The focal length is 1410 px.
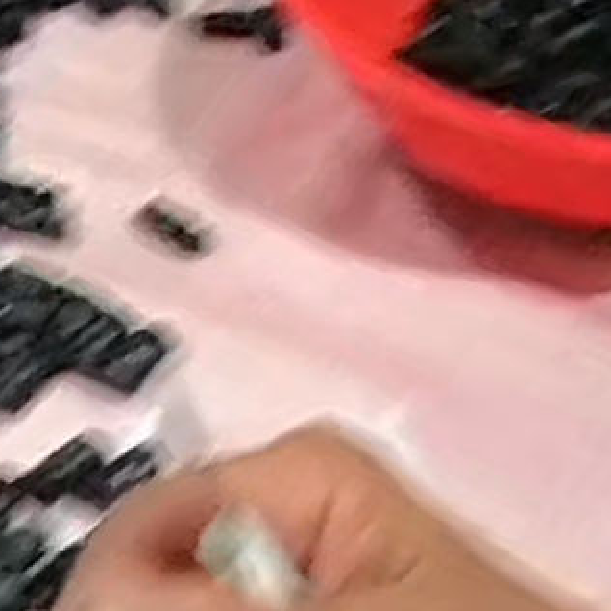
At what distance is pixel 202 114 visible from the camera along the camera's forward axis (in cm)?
57.3

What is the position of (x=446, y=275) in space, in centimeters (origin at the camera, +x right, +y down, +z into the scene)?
(5.0, -1.0, 49.6)

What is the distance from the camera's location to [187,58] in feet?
1.96

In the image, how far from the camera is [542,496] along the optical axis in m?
0.44

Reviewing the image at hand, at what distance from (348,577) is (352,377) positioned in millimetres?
191

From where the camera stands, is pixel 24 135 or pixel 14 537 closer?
pixel 14 537

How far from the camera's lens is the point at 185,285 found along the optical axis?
0.48 m

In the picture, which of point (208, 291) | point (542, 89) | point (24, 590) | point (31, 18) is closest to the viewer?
point (24, 590)

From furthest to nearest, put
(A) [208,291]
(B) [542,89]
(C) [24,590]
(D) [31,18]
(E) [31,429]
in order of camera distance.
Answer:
(D) [31,18]
(B) [542,89]
(A) [208,291]
(E) [31,429]
(C) [24,590]

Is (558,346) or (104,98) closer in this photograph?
(558,346)

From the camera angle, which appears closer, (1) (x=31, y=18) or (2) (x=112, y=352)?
(2) (x=112, y=352)

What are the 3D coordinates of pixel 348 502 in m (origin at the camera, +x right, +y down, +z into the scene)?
(0.009, 0.039, 0.278)

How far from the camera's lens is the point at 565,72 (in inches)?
21.32

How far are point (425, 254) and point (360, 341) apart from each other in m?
0.06

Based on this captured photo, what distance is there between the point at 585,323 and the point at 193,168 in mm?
162

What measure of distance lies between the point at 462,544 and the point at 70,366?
198mm

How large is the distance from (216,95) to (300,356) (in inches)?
6.28

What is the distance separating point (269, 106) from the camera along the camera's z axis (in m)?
0.57

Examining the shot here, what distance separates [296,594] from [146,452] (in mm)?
176

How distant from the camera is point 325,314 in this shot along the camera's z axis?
1.569ft

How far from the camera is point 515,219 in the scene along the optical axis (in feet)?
1.63

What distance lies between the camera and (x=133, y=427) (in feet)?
1.44

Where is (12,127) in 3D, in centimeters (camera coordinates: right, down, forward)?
(-11.4, -6.9, 54.7)
